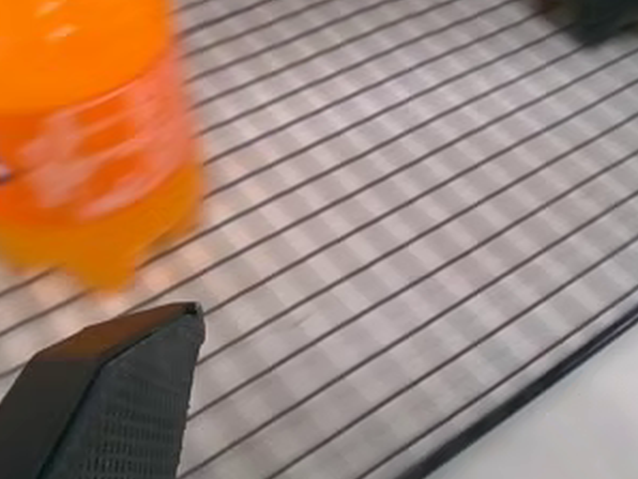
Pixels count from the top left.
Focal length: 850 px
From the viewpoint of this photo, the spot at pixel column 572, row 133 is 269 millimetres away.
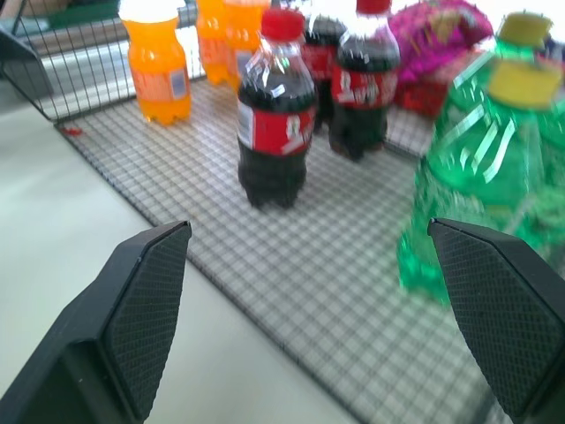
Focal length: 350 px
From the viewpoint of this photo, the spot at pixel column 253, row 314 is 244 millimetres away.
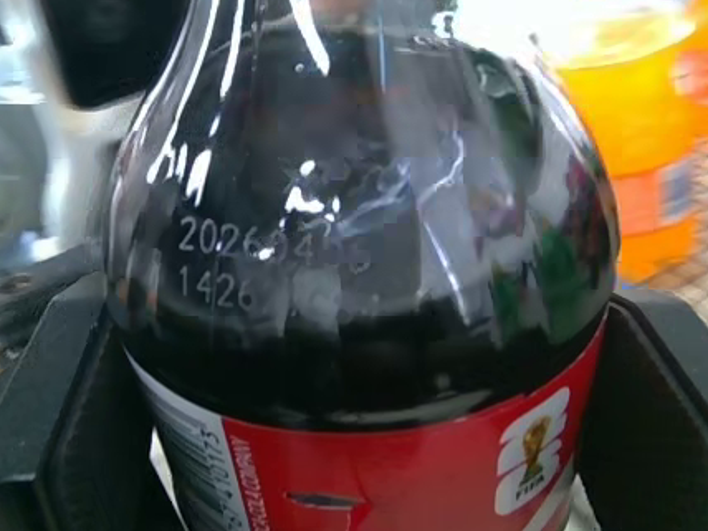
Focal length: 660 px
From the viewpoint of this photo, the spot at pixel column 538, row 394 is 64 millimetres away.
